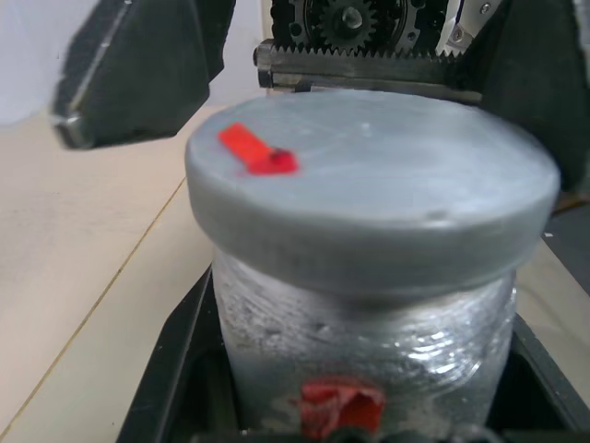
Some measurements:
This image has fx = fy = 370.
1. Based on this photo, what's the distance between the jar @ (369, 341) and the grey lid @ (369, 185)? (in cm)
2.4
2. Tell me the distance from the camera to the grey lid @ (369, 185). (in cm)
5.5
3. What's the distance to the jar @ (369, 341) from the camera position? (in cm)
5.5
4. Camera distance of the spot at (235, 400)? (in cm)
6.1
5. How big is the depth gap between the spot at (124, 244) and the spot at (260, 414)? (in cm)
30.0
